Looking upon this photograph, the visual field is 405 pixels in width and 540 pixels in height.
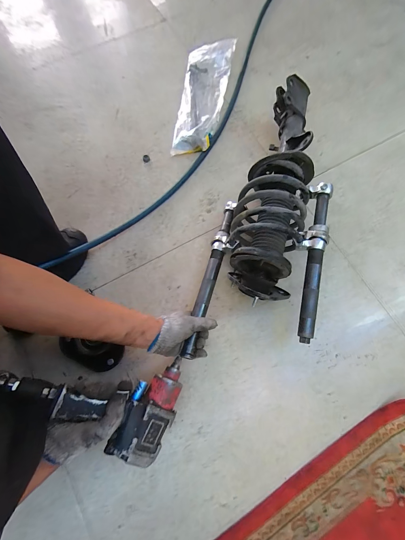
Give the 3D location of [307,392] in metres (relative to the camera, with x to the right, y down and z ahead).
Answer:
(0.237, 0.278, 0.484)

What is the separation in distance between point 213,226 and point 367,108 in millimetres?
654

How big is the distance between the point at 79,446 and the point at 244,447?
320 mm

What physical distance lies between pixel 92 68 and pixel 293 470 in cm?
130.9

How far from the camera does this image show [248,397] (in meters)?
0.488

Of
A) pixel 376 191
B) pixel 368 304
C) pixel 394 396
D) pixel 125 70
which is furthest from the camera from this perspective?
pixel 125 70

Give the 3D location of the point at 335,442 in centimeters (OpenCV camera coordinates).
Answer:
(28.3, 36.9, 44.1)

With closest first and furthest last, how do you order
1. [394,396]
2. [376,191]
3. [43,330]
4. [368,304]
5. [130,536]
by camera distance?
[43,330] < [130,536] < [394,396] < [368,304] < [376,191]

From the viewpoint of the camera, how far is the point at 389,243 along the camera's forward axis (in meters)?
0.604

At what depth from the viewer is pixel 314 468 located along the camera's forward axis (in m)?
0.423

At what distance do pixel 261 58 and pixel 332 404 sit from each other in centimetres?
108.3

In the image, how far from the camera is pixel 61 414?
35.1 cm

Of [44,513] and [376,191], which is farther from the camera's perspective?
[376,191]

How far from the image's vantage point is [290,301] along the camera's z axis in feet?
1.841

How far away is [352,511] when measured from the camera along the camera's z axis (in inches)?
15.71

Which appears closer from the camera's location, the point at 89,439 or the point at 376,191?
the point at 89,439

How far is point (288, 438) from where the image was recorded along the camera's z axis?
451 millimetres

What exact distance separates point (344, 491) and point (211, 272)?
53.2cm

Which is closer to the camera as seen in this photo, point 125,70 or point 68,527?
point 68,527

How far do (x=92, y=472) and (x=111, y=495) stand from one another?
6.0cm

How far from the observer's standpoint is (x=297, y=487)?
16.30 inches

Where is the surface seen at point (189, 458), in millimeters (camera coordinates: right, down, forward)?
(-26, 400, 452)

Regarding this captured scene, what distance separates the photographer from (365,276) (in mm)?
582
